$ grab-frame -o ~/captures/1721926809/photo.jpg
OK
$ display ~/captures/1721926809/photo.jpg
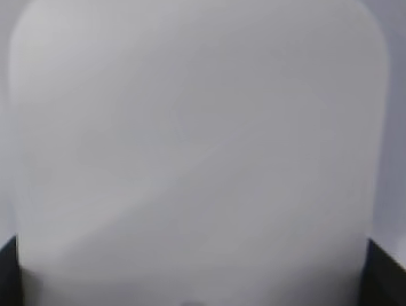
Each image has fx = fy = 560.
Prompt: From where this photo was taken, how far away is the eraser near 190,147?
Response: Around 100 mm

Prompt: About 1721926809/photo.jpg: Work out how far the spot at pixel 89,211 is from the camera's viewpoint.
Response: Around 102 mm

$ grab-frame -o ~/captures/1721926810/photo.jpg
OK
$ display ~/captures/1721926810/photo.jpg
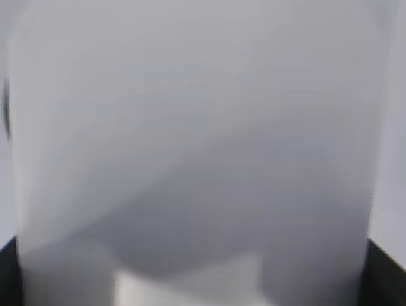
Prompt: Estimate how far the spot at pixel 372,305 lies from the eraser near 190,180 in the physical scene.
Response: Around 37 mm

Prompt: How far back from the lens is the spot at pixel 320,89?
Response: Around 100 mm

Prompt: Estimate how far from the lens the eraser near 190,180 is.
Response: Around 100 mm

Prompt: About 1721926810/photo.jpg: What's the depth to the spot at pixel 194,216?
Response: Around 102 mm

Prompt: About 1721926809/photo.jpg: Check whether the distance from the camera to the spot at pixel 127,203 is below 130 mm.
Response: Yes

